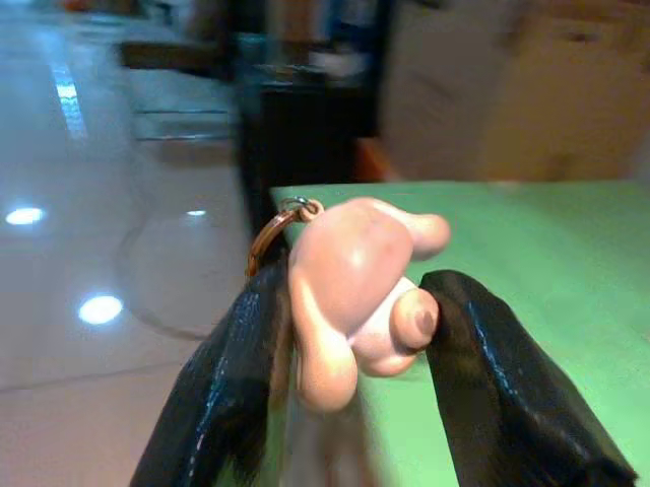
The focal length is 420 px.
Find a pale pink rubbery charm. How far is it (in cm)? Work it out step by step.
Position in the image: (355, 295)
Opposite edges: (346, 404), (377, 200)
Span in pixels = √((377 - 346)² + (404 - 200)²) = 206 px
Actual span ≈ 4.4 cm
Depth = focal length · actual span / span in pixels = 420 · 4.4 / 206 = 9.0 cm
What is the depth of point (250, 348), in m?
0.07
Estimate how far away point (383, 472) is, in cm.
26.3
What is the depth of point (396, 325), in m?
0.09
